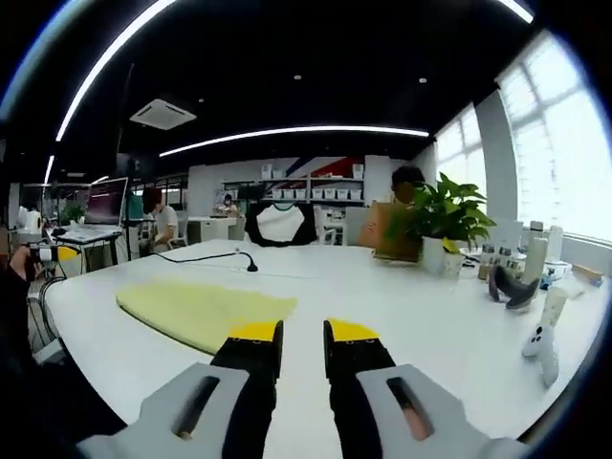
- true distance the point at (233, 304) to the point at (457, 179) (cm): 369.0
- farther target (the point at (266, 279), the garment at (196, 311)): point at (266, 279)
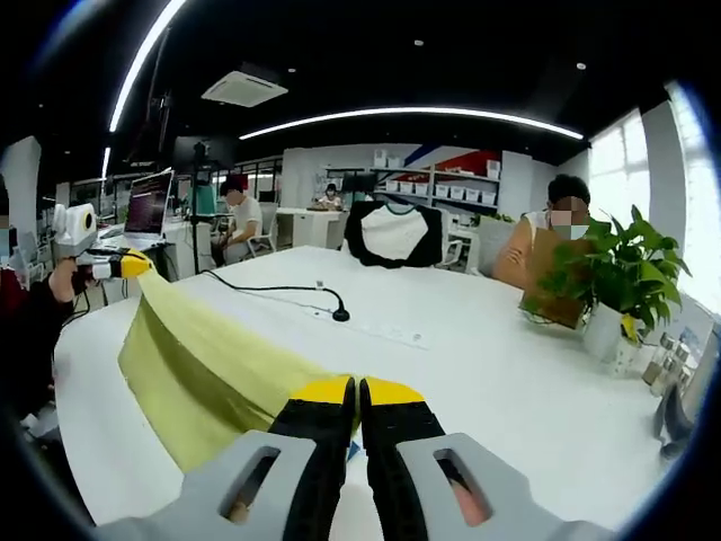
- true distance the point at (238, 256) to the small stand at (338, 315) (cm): 198.2
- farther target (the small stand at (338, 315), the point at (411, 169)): point at (411, 169)
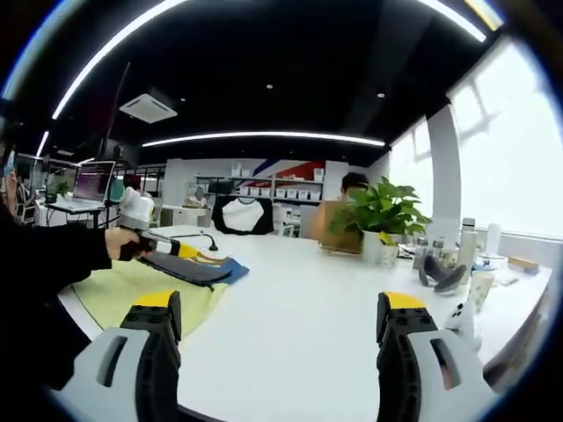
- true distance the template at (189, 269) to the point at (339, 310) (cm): 37.5
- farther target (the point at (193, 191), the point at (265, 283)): point at (193, 191)
